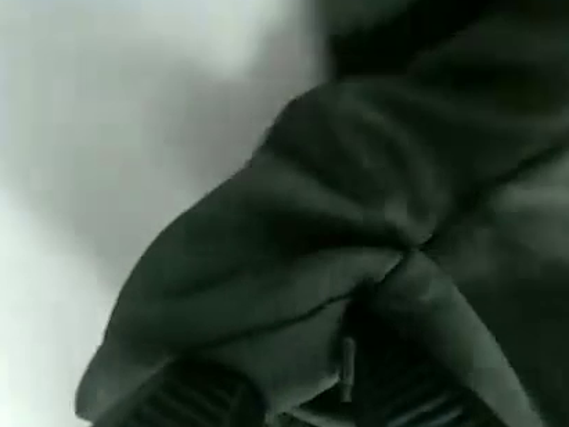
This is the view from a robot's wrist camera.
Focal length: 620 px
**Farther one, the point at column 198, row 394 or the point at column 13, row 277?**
The point at column 13, row 277

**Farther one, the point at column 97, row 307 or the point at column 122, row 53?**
The point at column 97, row 307

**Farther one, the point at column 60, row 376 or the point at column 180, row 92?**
The point at column 60, row 376

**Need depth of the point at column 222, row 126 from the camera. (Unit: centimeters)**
Approximately 15.1 cm

